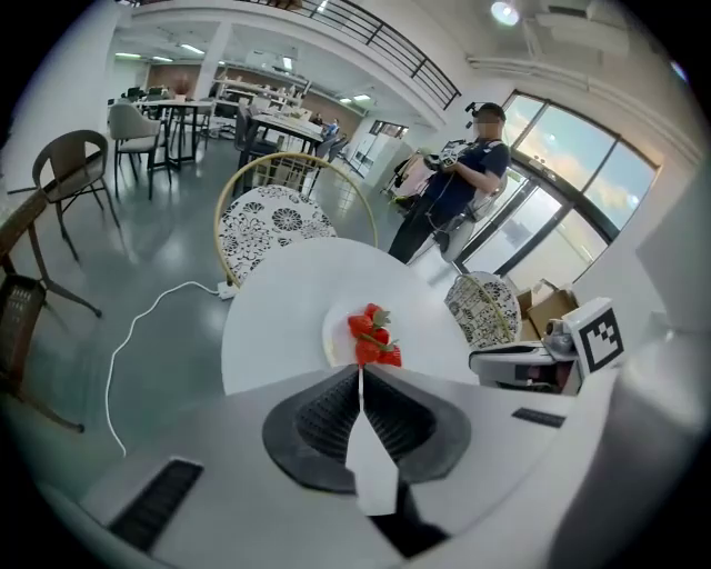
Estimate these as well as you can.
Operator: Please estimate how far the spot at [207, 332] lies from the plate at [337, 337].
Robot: My estimate is 0.79 m.
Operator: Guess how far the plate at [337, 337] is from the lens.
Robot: 0.22 m, roughly.
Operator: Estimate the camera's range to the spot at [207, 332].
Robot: Its depth is about 0.61 m.
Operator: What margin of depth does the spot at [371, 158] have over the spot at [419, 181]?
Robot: Depth difference is 1.18 m.
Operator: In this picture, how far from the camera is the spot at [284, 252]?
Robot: That's 0.26 m.
